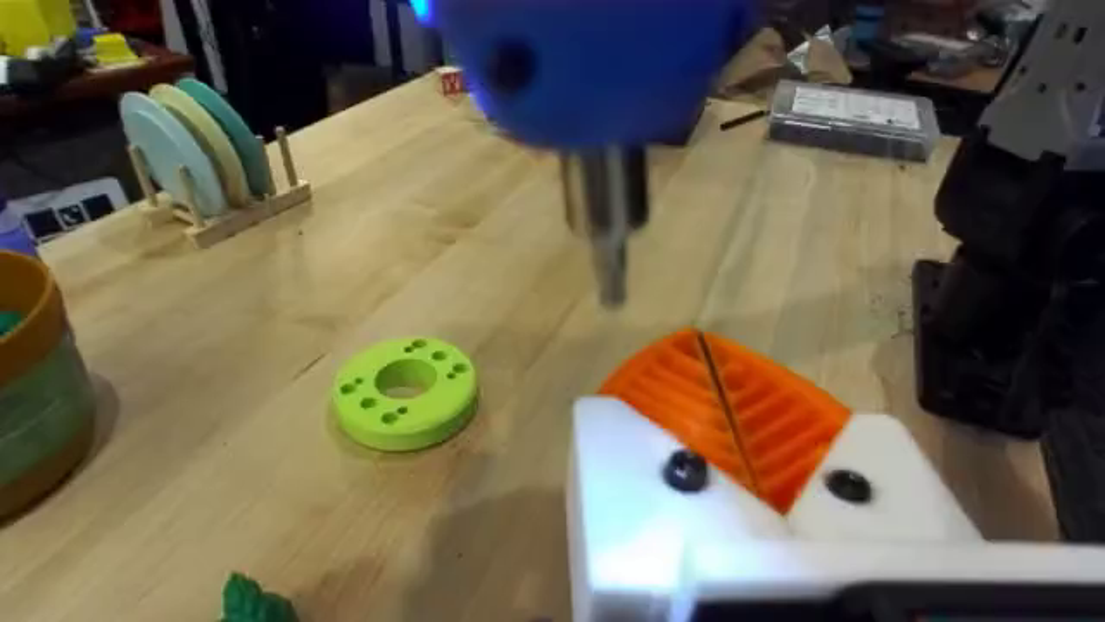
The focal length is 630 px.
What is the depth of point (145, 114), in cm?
50.9
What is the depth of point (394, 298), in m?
0.497
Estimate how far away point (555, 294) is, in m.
0.506
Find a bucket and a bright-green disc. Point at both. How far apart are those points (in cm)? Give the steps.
Bucket: pixel (47, 398), depth: about 31.8 cm
Bright-green disc: pixel (404, 386), depth: about 41.0 cm
Gap across the image: about 16.0 cm
Depth gap = 41.0 - 31.8 = 9.2 cm
Total distance = sqrt(gap across the image^2 + depth gap^2) = sqrt(16.0^2 + 9.2^2) = 18.5 cm
